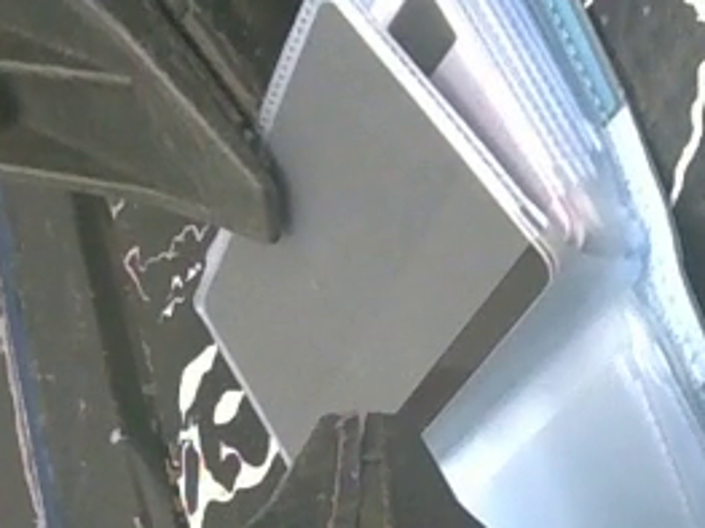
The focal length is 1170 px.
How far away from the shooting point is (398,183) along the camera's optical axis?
177mm

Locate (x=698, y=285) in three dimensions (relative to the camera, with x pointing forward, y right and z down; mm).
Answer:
(155, 46, 3)

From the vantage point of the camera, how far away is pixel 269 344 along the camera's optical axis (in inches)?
8.43

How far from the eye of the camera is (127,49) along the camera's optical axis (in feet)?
0.643

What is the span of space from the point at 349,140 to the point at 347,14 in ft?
0.064

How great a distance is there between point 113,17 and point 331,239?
52 millimetres

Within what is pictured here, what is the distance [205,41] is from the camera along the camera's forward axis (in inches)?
7.84

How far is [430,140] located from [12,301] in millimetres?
285

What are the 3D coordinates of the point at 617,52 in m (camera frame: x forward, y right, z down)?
(0.168, 0.038, -0.031)

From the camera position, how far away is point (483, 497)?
0.183 m

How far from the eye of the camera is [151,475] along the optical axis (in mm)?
319

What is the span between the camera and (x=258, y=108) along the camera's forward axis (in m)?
0.199

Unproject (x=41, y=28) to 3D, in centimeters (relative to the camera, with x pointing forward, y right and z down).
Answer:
(21.3, -5.6, -4.3)

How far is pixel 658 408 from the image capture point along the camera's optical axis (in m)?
0.155

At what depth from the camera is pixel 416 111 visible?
17.1 cm

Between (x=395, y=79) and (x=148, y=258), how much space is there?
0.156 metres
